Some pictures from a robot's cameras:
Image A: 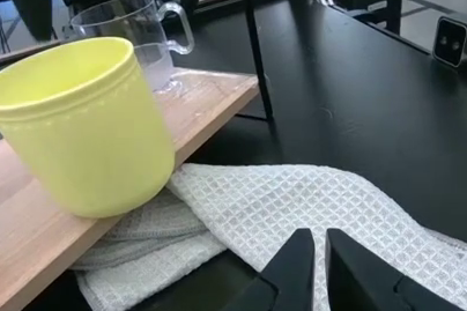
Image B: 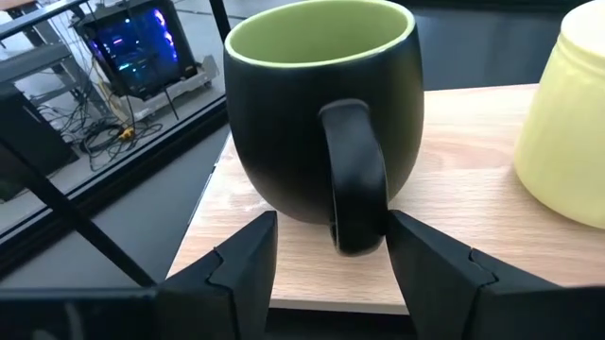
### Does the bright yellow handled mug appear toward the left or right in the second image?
right

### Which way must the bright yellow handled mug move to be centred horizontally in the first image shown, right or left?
right

